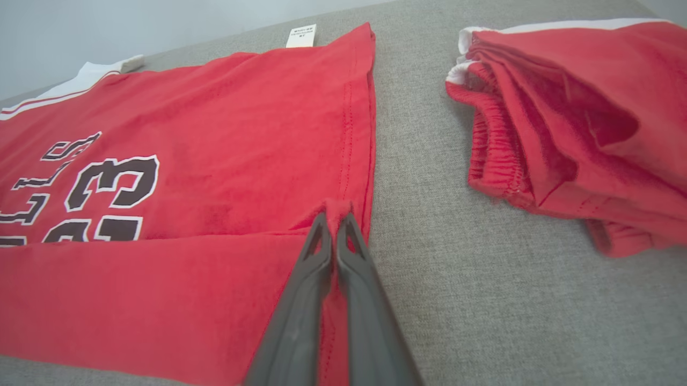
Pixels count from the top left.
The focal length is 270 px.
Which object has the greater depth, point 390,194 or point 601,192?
point 390,194
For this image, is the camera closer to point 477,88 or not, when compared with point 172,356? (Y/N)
N
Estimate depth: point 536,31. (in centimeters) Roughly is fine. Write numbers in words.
sixteen centimetres
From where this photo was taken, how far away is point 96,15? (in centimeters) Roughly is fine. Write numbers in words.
forty centimetres
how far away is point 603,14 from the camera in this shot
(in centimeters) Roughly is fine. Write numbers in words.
twenty-two centimetres
